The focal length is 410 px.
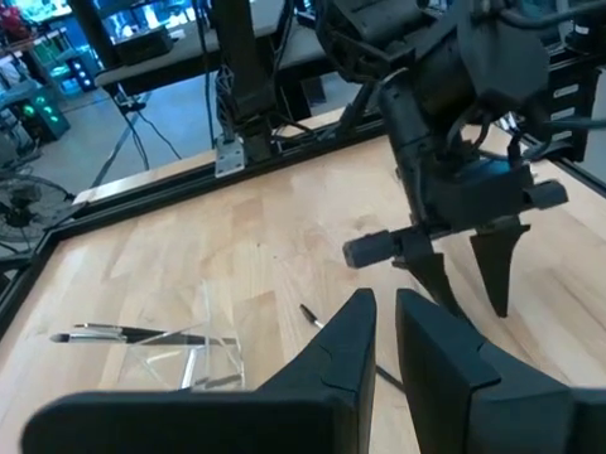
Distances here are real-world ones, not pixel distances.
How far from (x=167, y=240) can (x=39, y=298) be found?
0.184m

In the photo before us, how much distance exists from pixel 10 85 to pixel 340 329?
536.2 centimetres

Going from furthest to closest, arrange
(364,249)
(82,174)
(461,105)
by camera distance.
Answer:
(82,174) > (364,249) > (461,105)

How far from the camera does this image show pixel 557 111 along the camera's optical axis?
0.696m

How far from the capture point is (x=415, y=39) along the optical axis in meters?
0.296

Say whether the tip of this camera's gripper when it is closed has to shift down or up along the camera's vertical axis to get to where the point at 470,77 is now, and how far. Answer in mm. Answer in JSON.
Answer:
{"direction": "up", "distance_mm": 110}

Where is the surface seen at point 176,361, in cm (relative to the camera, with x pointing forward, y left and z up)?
(42.6, 12.7, -13.7)

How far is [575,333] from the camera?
312mm

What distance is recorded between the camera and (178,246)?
59.9 cm

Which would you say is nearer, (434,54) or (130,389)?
(434,54)

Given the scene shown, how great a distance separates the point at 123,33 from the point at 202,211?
647mm

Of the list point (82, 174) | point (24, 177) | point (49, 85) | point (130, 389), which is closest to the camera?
point (130, 389)

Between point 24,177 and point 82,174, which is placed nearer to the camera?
point 24,177

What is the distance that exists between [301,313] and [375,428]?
14.6 cm

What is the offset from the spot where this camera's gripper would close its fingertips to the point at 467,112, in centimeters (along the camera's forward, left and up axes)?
(14.6, -8.6, 9.4)

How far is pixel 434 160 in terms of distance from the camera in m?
0.287

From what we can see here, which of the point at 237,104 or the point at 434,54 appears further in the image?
the point at 237,104

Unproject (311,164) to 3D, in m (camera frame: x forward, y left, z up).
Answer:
(0.681, -0.015, 0.103)

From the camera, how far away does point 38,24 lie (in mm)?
4455

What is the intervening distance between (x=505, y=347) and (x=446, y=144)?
17.8 cm

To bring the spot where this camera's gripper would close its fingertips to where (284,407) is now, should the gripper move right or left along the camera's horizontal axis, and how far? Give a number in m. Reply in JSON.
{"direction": "left", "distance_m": 0.022}

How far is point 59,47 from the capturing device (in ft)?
15.416

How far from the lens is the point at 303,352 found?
0.071 metres

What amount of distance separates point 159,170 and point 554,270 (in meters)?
0.696

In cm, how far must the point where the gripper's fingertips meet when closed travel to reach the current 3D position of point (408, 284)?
31.6

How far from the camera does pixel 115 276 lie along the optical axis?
584 millimetres

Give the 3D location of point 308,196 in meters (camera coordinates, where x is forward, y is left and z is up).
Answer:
(0.603, -0.010, 0.045)
